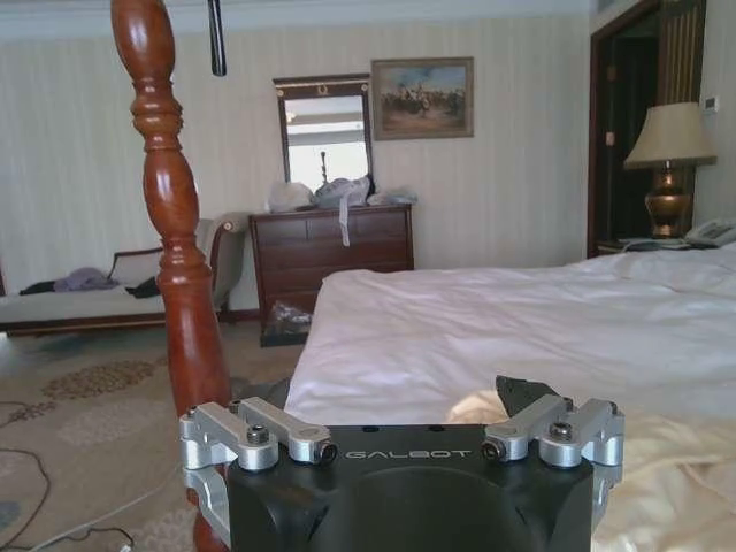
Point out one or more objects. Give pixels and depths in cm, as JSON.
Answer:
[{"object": "cream fabric", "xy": [667, 484], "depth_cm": 39.0}]

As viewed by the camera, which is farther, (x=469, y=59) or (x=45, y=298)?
(x=469, y=59)

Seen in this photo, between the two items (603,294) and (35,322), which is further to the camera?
(35,322)

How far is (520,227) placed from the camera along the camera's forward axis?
3870 mm

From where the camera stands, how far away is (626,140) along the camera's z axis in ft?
11.766

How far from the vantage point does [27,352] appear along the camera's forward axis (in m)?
3.248

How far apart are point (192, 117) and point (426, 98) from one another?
1.865m

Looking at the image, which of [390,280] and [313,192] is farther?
[313,192]

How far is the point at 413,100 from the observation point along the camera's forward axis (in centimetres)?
362.8

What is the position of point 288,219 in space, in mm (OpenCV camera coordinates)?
(-591, -455, 3251)

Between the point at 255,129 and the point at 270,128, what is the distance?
119 millimetres

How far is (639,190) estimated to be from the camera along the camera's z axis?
11.617 feet

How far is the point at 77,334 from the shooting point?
3667 mm

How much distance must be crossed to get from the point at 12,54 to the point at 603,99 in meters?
4.604

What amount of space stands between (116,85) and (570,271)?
141.33 inches

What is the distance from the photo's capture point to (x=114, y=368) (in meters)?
2.800

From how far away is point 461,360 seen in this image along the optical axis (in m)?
0.834

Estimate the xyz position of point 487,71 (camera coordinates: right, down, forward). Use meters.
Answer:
(0.940, -1.702, 3.637)
